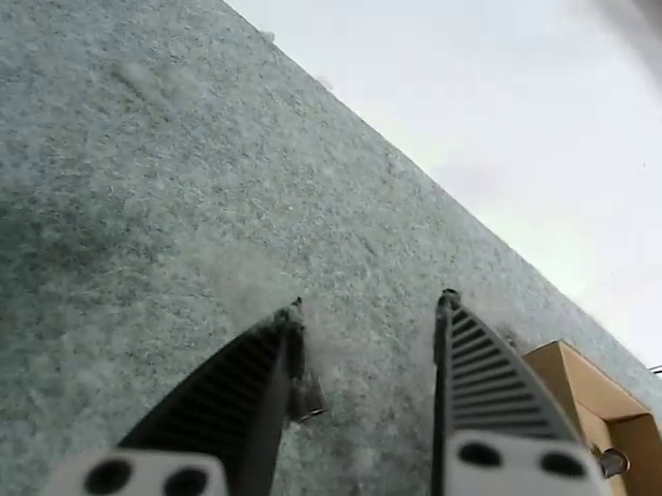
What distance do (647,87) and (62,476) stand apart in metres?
0.478

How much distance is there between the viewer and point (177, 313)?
0.688ft

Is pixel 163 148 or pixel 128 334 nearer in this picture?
pixel 128 334

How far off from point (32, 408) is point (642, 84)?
47.3cm

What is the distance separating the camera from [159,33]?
30.7cm

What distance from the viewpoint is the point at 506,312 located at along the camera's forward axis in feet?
1.424

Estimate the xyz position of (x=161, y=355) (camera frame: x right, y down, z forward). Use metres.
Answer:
(-0.070, 0.045, 0.195)

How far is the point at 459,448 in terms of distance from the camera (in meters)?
0.076

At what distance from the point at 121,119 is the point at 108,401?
0.148 meters

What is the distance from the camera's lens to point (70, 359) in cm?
17.2

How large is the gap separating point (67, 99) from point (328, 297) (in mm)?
172

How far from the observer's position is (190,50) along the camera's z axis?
1.052ft

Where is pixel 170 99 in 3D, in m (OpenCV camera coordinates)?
(-0.096, -0.089, 0.281)

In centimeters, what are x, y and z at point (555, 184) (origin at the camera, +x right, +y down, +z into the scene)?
(22.5, -6.3, 46.6)

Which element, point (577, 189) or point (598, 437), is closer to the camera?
point (598, 437)

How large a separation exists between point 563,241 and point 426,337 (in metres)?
0.270

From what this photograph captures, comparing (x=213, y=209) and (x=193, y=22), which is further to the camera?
(x=193, y=22)

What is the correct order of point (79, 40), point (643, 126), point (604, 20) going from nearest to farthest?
point (79, 40)
point (604, 20)
point (643, 126)

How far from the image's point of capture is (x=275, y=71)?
0.383 meters

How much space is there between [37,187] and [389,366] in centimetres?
20.7

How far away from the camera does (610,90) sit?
400 millimetres

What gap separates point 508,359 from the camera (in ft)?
0.329

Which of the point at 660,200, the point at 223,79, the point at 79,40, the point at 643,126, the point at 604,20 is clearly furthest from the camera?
the point at 660,200
